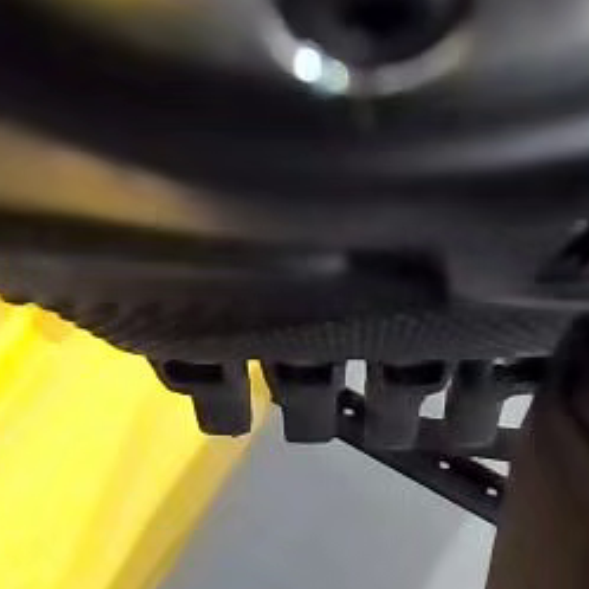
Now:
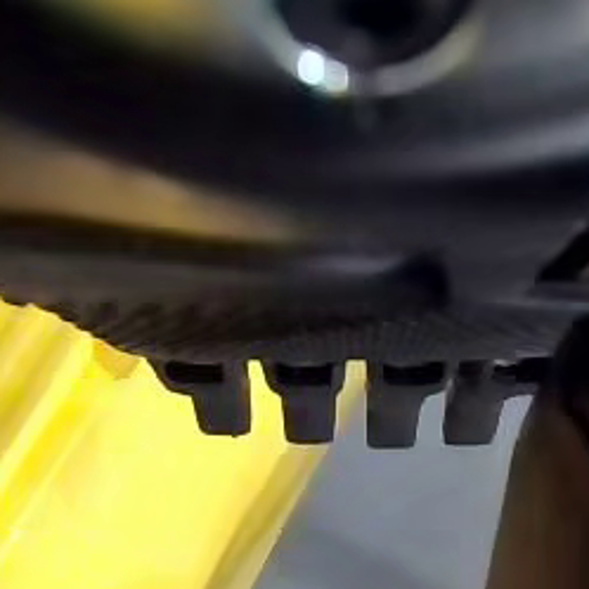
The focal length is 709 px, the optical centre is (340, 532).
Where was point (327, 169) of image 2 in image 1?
on the gripper
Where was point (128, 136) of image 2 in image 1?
on the gripper
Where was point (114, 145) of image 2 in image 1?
on the gripper
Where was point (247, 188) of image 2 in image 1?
on the gripper
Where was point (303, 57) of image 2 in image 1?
moved
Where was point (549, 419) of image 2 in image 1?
on the gripper
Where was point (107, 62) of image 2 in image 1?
on the gripper
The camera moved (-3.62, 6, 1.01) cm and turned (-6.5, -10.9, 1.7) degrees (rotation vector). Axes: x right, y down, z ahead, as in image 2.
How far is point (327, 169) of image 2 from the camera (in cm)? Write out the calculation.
In image 1: it moves with the camera, so can't triangulate
Depth by eye ≈ 4.5 cm
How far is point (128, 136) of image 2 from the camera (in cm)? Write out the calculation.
In image 1: it moves with the camera, so can't triangulate
Depth by eye ≈ 4.4 cm
